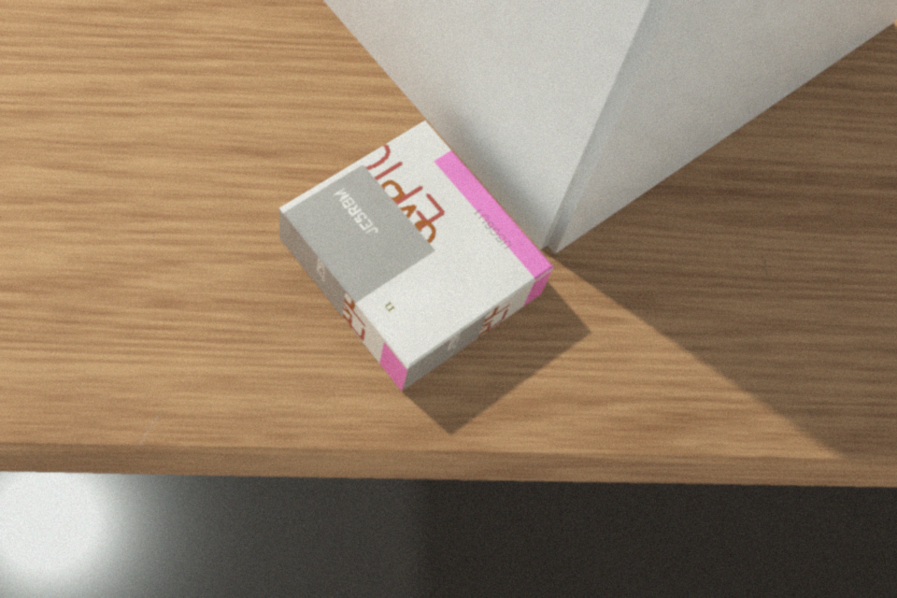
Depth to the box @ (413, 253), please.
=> Roughly 15.9 in from the viewpoint.
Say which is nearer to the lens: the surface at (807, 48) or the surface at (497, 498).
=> The nearer one is the surface at (807, 48).
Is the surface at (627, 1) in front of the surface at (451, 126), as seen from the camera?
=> Yep.
